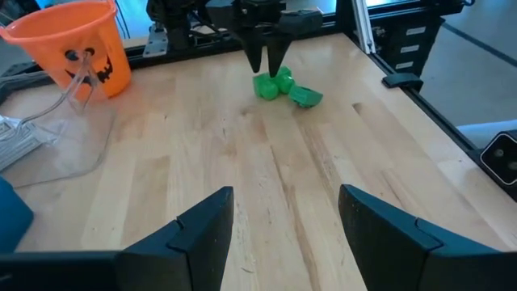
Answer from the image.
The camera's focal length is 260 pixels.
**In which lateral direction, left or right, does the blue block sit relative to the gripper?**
left

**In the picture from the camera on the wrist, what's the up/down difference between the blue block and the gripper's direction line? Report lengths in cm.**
down by 11.7 cm

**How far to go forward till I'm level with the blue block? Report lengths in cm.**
15.3 cm

